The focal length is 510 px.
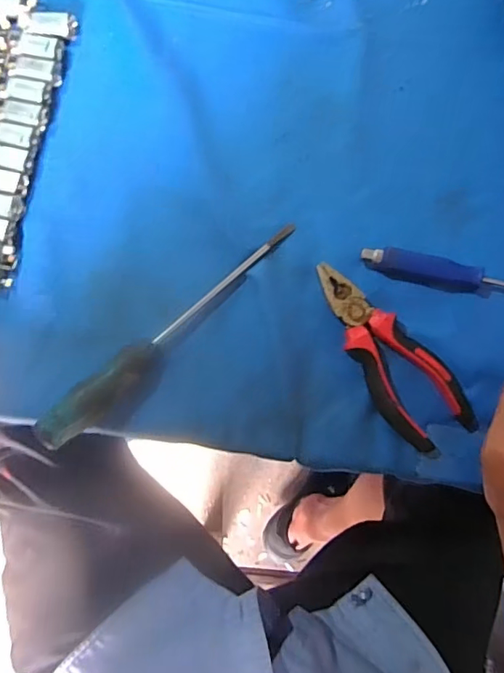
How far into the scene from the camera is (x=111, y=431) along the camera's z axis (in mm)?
410

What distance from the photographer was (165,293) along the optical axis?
1.358 feet

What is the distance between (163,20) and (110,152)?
0.124 meters

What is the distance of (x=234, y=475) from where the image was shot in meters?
1.007

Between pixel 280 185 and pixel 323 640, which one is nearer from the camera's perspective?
pixel 280 185

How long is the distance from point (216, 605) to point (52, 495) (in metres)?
0.205

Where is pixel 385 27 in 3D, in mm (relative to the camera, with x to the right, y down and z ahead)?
(110, -254, 419)

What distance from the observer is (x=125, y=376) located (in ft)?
1.266

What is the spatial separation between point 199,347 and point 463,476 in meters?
0.221

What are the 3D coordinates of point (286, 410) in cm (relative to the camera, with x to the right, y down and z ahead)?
(2.6, 5.6, 38.8)

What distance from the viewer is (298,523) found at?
0.869 meters

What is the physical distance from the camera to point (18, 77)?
1.415 ft

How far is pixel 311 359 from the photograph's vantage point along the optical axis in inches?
15.36

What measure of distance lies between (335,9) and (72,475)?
51.7 cm

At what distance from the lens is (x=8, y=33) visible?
1.429 feet

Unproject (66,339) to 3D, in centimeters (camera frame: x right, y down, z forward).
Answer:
(-15.2, 0.2, 41.6)

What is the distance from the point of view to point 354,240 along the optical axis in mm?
406

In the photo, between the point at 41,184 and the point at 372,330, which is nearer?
the point at 372,330

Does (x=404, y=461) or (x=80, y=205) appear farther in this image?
(x=80, y=205)

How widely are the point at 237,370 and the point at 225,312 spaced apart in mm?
46

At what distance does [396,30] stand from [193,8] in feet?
0.567
